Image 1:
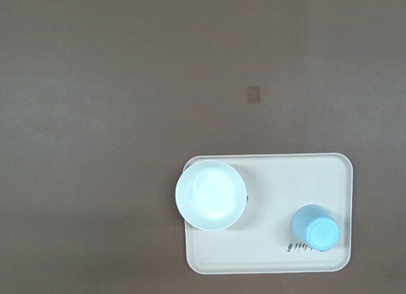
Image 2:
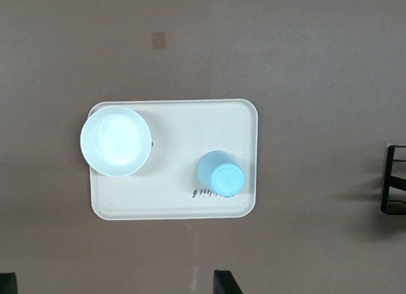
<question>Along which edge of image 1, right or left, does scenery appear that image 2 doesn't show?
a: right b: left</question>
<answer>b</answer>
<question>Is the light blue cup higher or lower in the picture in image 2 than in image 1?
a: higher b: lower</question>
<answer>a</answer>
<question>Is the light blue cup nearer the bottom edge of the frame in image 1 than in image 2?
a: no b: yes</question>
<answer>b</answer>
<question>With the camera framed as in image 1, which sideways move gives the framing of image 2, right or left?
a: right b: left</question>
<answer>a</answer>
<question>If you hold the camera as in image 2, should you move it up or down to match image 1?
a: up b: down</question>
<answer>a</answer>
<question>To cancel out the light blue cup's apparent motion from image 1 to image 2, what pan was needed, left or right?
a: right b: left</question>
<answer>b</answer>
